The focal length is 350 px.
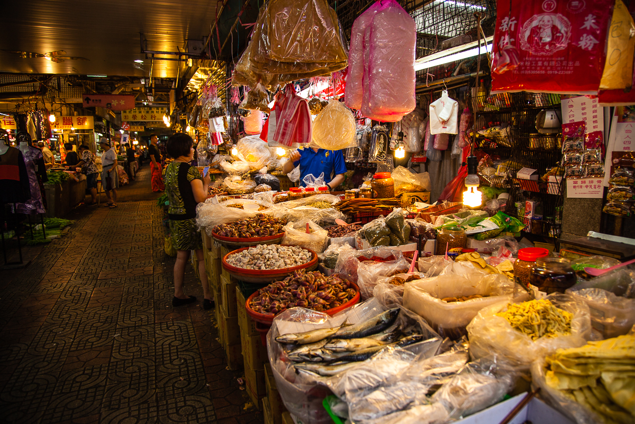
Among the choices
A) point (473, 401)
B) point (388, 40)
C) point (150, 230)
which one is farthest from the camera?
point (150, 230)

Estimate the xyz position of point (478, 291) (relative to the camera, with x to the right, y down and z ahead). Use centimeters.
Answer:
(91, 45, 196)

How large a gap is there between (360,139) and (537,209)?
2.76 metres

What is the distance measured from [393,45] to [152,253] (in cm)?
613

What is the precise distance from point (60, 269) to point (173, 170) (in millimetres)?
3500

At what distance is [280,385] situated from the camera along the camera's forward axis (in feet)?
4.92

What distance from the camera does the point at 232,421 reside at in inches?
100

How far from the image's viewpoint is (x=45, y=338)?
3.68m

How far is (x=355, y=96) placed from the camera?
2.82m

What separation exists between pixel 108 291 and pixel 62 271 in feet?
5.00

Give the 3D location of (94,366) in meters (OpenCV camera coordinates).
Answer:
(-2.06, 1.43, 3.20)

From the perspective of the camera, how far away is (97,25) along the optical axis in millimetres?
7094

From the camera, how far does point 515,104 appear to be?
4.04m

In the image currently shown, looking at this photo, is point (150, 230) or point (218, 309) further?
point (150, 230)

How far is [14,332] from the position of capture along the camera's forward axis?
3.80 metres

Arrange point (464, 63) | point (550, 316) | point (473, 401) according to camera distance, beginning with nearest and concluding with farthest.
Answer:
point (473, 401) → point (550, 316) → point (464, 63)

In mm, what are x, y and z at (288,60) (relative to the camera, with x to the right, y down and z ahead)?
(-218, -1147, 2615)

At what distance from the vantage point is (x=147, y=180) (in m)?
22.0

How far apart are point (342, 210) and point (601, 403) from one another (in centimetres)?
295

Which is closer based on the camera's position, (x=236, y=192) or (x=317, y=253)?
(x=317, y=253)

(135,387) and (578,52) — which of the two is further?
(135,387)

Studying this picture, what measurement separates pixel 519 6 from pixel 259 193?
4.36 metres

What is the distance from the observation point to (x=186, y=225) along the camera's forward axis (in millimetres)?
4246
